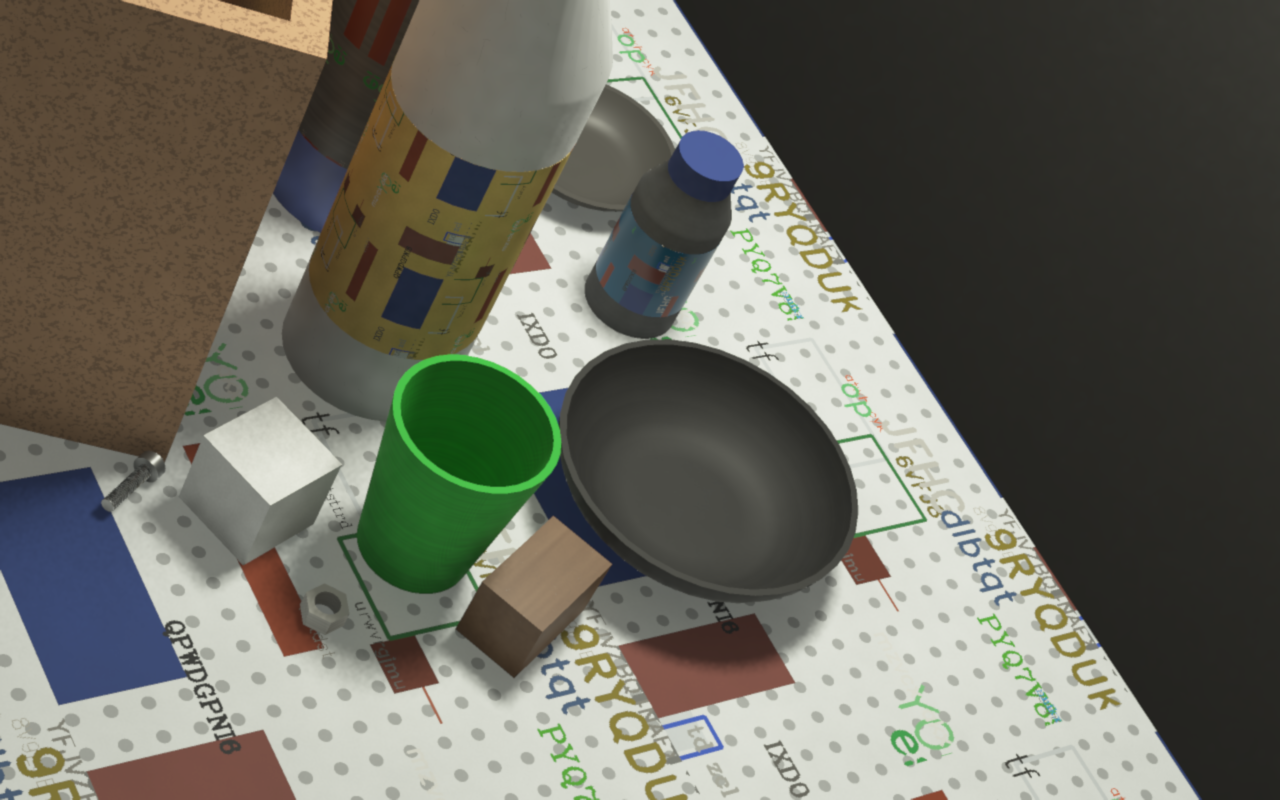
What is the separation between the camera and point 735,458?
113.8 centimetres

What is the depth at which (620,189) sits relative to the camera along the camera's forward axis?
1.23m

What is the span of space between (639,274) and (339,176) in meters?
0.14

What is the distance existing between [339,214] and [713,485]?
20.7cm

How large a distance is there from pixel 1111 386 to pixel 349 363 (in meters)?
0.57

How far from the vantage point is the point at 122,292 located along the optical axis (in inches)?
37.58

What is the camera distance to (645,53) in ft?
4.29

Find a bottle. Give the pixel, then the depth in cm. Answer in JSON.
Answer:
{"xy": [665, 237], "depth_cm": 112.8}

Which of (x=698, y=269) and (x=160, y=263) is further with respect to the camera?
(x=698, y=269)

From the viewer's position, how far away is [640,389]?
112.8 centimetres

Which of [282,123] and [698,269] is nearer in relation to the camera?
[282,123]

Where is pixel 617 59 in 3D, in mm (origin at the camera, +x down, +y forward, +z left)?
(-168, 1296, 11)

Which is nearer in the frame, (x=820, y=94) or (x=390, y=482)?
(x=390, y=482)

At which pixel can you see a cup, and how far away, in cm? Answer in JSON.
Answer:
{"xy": [469, 441], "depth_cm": 103.5}

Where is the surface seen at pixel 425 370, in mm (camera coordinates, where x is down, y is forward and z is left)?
(-11, 1001, 82)

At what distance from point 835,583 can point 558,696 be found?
155 mm

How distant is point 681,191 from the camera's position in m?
1.12

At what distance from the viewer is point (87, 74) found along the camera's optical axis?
0.88 m

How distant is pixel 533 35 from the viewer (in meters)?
0.94
